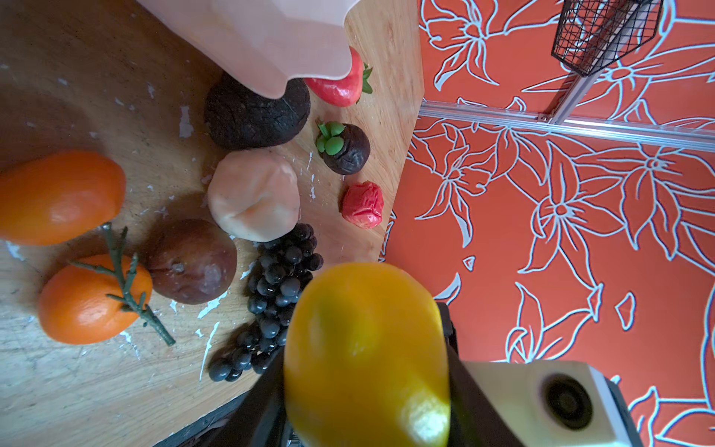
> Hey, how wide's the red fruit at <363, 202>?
About 0.068 metres.
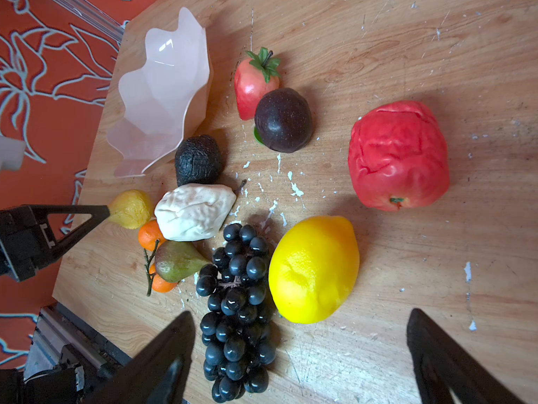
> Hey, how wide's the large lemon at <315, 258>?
About 0.070 metres.
